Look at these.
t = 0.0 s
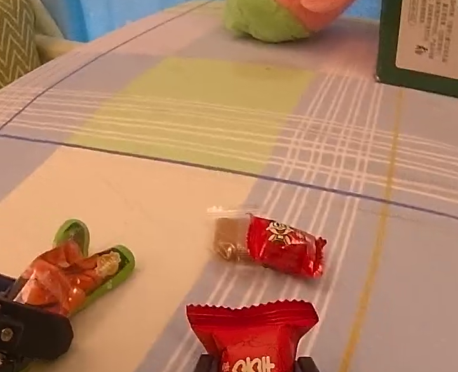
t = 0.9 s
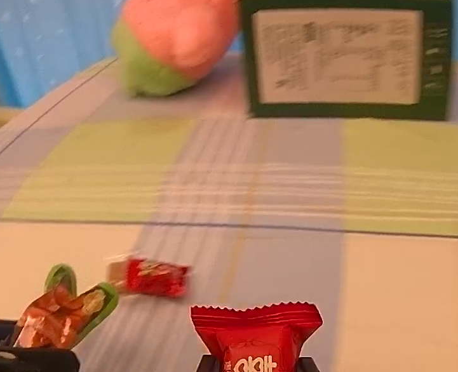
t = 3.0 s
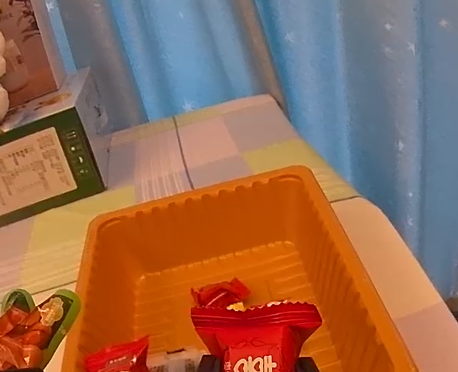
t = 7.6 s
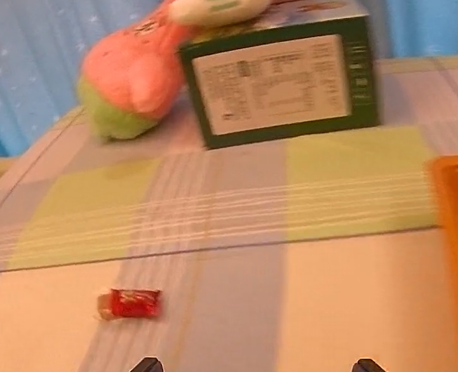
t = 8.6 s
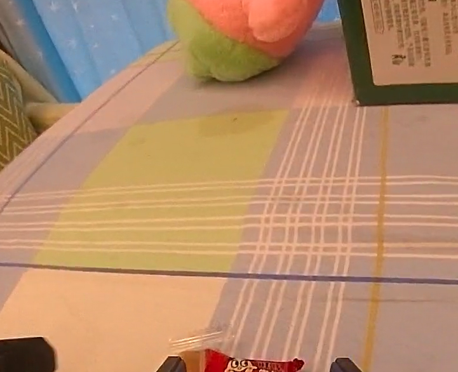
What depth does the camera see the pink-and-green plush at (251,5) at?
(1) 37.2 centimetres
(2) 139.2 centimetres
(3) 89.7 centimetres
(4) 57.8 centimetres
(1)
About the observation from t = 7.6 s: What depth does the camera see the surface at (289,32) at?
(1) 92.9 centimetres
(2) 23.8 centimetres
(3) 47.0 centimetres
(3)
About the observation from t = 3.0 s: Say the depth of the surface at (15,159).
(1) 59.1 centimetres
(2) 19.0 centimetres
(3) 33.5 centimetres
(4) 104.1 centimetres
(1)
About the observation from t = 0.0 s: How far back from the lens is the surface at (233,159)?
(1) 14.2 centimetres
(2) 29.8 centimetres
(2)
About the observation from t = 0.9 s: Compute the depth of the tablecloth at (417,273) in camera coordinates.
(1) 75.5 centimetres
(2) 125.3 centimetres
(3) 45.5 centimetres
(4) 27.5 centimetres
(4)
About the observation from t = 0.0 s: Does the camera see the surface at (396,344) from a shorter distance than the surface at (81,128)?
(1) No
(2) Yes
(2)
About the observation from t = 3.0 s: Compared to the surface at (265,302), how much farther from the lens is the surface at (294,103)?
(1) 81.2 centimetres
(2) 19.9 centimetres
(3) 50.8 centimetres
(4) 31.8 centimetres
(3)
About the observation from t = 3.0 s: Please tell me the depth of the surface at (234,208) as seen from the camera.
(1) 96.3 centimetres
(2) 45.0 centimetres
(2)
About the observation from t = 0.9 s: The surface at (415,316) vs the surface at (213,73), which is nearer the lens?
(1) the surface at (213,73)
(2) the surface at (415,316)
(2)
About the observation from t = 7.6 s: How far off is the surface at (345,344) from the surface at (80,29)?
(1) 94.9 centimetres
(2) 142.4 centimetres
(1)
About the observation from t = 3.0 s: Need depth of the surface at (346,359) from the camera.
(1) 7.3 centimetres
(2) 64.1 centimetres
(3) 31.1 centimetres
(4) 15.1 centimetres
(3)
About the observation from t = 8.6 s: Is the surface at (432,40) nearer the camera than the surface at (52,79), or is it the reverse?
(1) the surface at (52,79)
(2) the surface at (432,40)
(2)
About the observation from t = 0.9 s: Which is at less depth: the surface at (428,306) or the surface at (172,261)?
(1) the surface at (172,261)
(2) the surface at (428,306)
(2)
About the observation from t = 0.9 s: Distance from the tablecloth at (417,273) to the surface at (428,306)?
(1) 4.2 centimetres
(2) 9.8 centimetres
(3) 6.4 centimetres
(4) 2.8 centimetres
(4)
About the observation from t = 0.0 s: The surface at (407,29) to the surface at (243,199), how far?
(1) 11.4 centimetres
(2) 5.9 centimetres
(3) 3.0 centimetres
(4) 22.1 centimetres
(4)
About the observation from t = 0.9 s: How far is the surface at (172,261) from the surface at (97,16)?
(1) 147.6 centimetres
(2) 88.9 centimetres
(2)
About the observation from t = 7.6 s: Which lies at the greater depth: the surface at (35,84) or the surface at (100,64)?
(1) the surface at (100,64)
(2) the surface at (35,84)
(2)
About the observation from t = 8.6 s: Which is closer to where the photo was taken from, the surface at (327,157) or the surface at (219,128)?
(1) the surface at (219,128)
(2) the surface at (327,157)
(2)
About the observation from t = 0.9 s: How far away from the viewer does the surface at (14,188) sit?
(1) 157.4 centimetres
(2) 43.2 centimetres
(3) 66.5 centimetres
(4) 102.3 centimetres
(2)
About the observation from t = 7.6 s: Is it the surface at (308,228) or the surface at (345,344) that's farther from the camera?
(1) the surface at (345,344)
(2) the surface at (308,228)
(2)
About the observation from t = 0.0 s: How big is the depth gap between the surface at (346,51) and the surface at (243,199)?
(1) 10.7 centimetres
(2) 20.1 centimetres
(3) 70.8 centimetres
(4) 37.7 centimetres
(2)
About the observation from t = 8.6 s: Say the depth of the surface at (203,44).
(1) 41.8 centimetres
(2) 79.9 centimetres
(1)
